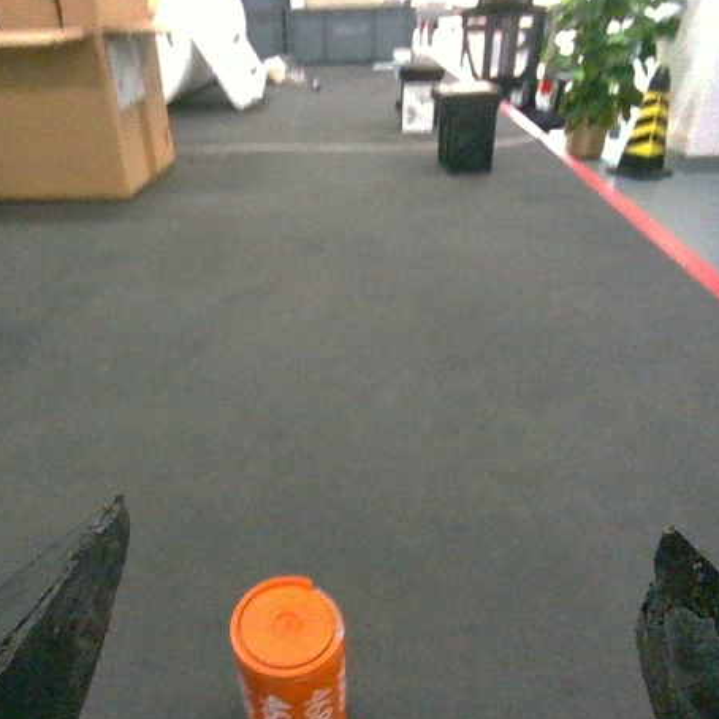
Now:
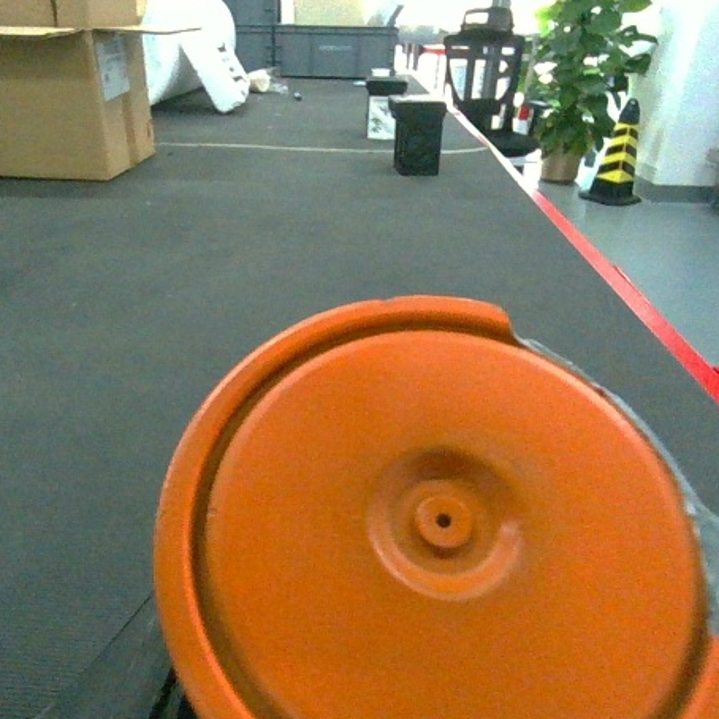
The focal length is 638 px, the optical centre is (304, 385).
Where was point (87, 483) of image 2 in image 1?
[147, 657]
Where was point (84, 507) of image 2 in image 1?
[147, 700]
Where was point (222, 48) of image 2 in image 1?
[235, 39]
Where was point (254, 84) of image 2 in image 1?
[270, 76]
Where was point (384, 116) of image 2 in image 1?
[420, 106]
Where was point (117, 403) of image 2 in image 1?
[172, 518]
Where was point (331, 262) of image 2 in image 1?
[395, 293]
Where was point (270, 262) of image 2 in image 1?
[324, 296]
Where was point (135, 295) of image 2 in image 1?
[174, 351]
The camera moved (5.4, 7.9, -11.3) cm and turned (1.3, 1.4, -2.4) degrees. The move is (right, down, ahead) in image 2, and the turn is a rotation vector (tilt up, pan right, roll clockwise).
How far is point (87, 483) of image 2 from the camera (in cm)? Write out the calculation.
Same point in image 1: (147, 657)
Lens distortion: small
Without the rotation = (147, 657) rotated by (-1.3, -1.4, 2.4) degrees = (117, 669)
Disparity in y = 669 - 483 = 186 px
Pixels from centre = 669 - 385 = 284 px
Depth = (focal length · move down - pixels from centre · move ahead) / disparity = (638 · 7.9 - 284 · (-11.3)) / 186 = (5040.2 - (-3209.2)) / 186 = 8249.4 / 186 = 44.4 cm
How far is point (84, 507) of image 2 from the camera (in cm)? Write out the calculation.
Same point in image 1: (147, 700)
Lens distortion: small
Without the rotation = (147, 700) rotated by (-1.3, -1.4, 2.4) degrees = (115, 713)
Disparity in y = 713 - 507 = 206 px
Pixels from centre = 713 - 385 = 328 px
Depth = (focal length · move down - pixels from centre · move ahead) / disparity = (638 · 7.9 - 328 · (-11.3)) / 206 = (5040.2 - (-3706.4)) / 206 = 8746.6 / 206 = 42.5 cm
